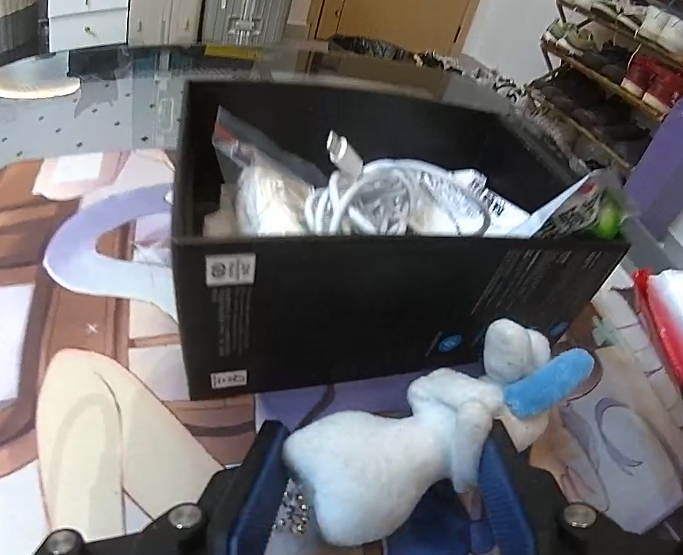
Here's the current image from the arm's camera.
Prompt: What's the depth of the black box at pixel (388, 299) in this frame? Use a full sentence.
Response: The black box at pixel (388, 299) lies at roughly 13.9 cm from the camera.

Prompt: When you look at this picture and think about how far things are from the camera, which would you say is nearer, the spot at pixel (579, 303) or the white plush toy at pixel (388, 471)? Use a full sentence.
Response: From the camera's viewpoint, the closer of the spot at pixel (579, 303) and the white plush toy at pixel (388, 471) is the white plush toy at pixel (388, 471).

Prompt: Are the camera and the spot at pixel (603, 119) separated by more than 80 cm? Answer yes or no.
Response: yes

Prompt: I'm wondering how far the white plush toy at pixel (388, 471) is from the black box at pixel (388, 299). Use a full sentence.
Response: The segment joining the black box at pixel (388, 299) and the white plush toy at pixel (388, 471) has a length of 5.4 cm.

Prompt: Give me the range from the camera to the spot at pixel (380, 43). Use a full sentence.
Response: The distance from the camera to the spot at pixel (380, 43) is 122.0 cm.

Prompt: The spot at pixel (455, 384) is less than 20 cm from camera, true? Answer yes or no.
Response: yes

